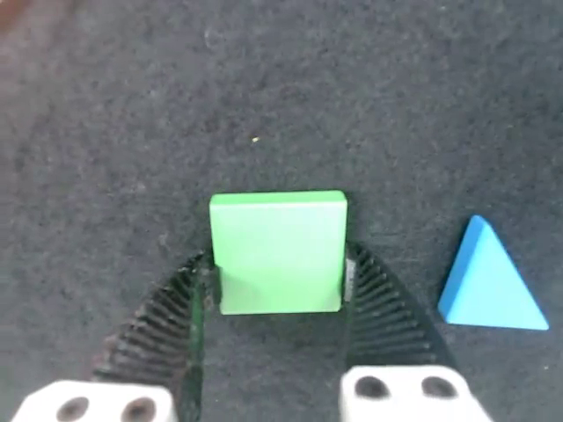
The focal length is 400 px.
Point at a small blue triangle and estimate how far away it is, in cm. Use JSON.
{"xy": [488, 281], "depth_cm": 12.1}
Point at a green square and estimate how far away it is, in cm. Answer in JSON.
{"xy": [277, 233], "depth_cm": 10.5}
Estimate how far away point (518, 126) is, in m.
0.107
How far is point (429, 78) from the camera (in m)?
0.101
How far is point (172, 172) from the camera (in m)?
0.110
